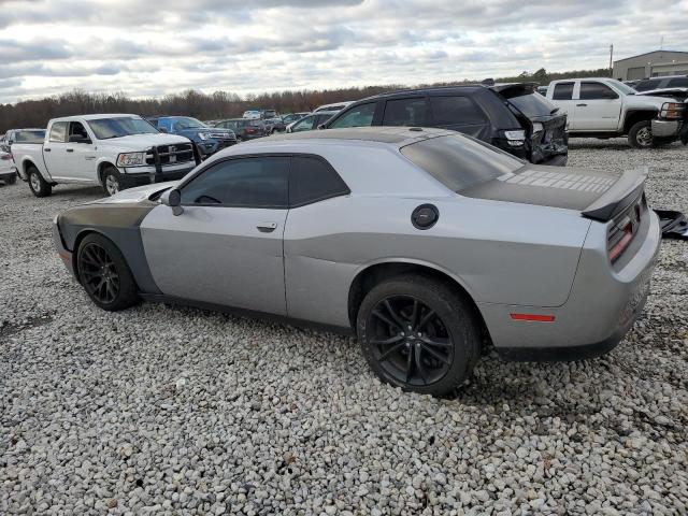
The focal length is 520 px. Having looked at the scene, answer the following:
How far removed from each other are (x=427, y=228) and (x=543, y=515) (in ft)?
4.77

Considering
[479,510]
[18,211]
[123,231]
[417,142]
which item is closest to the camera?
[479,510]

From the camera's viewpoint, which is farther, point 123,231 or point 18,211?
point 18,211

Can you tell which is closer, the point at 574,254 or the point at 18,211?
the point at 574,254

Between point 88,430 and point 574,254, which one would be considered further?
point 88,430

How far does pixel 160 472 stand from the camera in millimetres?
2668

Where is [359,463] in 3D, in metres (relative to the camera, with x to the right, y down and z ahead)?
(0.08, 1.04, 2.63)

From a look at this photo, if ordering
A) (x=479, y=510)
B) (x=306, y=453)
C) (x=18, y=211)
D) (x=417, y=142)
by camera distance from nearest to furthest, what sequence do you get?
(x=479, y=510)
(x=306, y=453)
(x=417, y=142)
(x=18, y=211)

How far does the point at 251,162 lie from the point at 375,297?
55.0 inches

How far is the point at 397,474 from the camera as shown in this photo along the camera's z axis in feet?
8.31

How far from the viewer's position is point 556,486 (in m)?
2.38

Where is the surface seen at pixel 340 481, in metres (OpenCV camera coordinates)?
(-0.02, 1.08, 2.53)

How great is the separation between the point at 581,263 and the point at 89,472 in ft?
8.79

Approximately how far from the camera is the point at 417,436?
2.78m

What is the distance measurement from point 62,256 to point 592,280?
4566 mm

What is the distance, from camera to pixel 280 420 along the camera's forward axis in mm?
3010

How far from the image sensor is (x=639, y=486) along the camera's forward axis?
7.64ft

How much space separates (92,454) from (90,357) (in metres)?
1.25

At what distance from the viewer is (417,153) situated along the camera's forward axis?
3305mm

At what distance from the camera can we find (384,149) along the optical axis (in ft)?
10.6

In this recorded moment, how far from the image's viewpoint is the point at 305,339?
3971 millimetres

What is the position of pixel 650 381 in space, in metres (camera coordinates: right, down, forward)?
(1.81, 0.73, 3.08)

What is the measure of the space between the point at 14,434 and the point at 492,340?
111 inches
